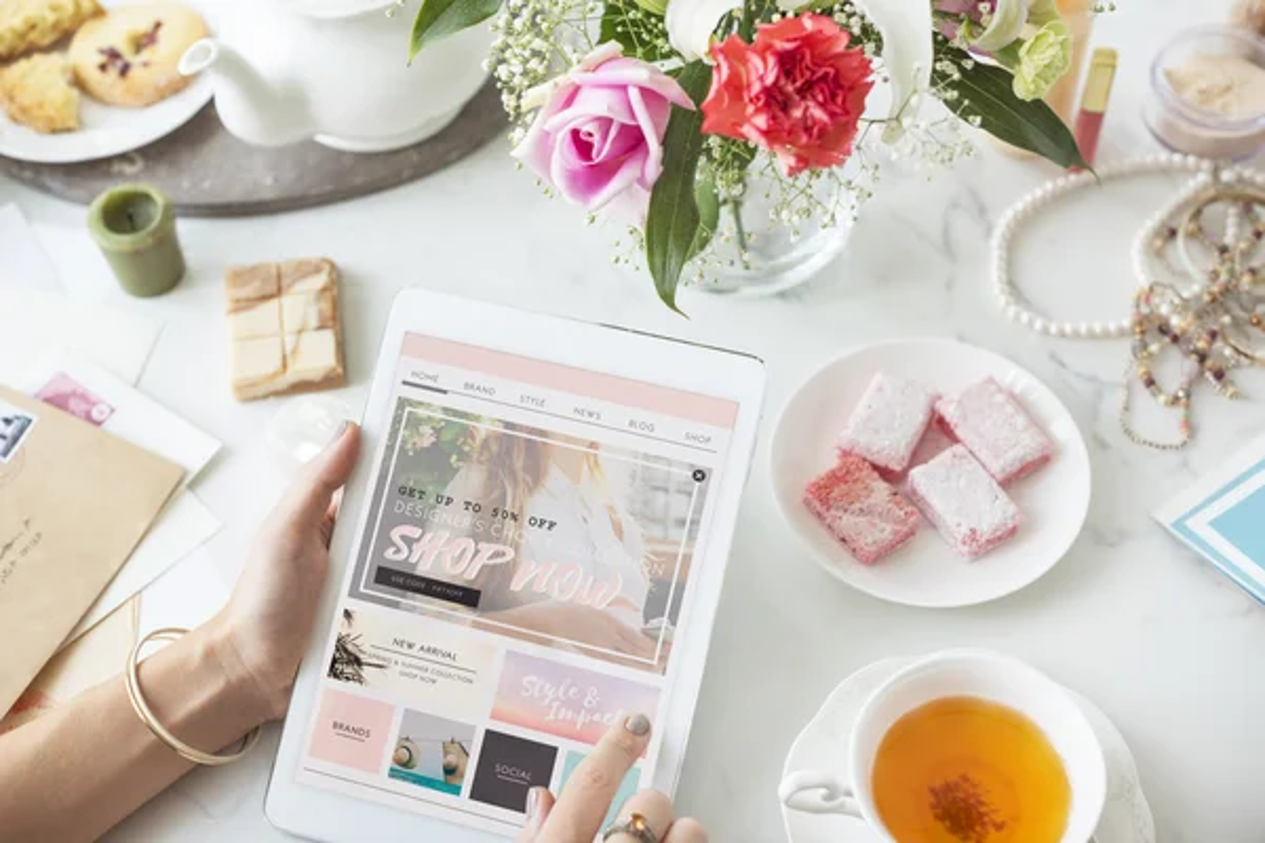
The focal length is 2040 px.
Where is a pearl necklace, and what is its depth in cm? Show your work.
Location: (1139, 245)
Opposite edges: (1000, 306), (1194, 157)
Apparent size = √((1194 - 1000)² + (306 - 157)²) = 245 px
Real size ≈ 10.5 cm
Depth = focal length · real size / apparent size = 2040 · 10.5 / 245 = 87.4 cm
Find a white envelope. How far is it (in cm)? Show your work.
Location: (121, 412)
Opposite edges: (32, 365), (213, 456)
Apparent size = √((213 - 32)² + (456 - 365)²) = 203 px
Real size ≈ 8.6 cm
Depth = focal length · real size / apparent size = 2040 · 8.6 / 203 = 86.4 cm
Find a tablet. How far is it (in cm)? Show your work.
Location: (515, 570)
Opposite edges: (359, 839), (641, 334)
Apparent size = √((641 - 359)² + (839 - 334)²) = 578 px
Real size ≈ 21.9 cm
Depth = focal length · real size / apparent size = 2040 · 21.9 / 578 = 77.3 cm
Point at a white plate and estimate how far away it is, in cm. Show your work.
Location: (928, 551)
Opposite edges: (781, 420), (1076, 534)
Apparent size = √((1076 - 781)² + (534 - 420)²) = 316 px
Real size ≈ 12.7 cm
Depth = focal length · real size / apparent size = 2040 · 12.7 / 316 = 82.0 cm
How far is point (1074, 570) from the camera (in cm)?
81.4
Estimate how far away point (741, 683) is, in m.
0.80
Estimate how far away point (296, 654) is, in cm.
77.8
